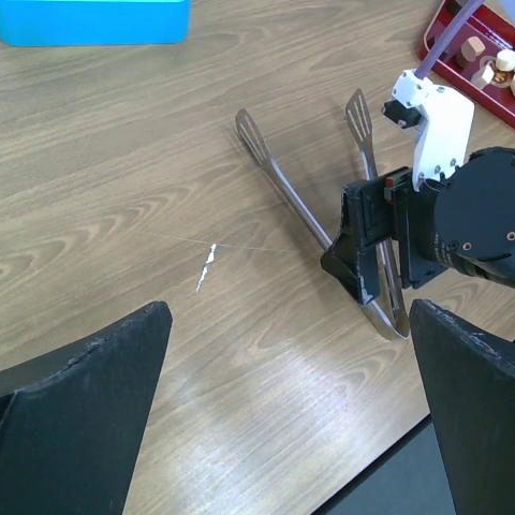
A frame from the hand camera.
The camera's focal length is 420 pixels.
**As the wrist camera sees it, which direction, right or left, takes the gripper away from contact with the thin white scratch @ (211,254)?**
right

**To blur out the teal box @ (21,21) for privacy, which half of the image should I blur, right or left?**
left

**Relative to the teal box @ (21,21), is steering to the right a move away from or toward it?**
away from

